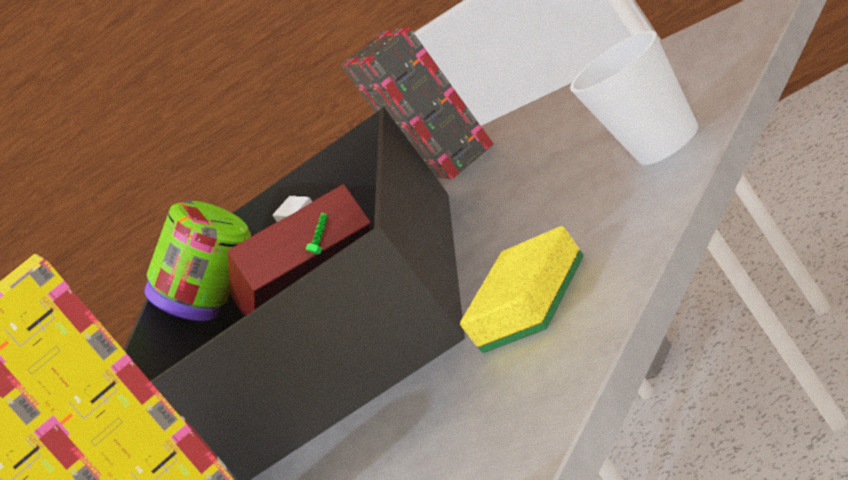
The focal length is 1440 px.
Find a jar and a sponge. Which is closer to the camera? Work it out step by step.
Jar: pixel (194, 260), depth ≈ 142.9 cm
Sponge: pixel (522, 290), depth ≈ 110.1 cm
Comparison: 110.1 < 142.9
Closer to the camera: sponge
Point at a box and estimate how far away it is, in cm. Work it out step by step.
Location: (287, 247)
Edge pixels: (231, 287), (355, 202)
Apparent size = √((355 - 231)² + (287 - 202)²) = 150 px
Physical size ≈ 15.4 cm
Depth = focal length × physical size / apparent size = 1440 × 15.4 / 150 = 147.8 cm
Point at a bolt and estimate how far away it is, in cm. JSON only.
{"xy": [318, 235], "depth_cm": 138.5}
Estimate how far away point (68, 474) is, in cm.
81.9
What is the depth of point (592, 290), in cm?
110.4
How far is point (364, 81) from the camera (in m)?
1.609
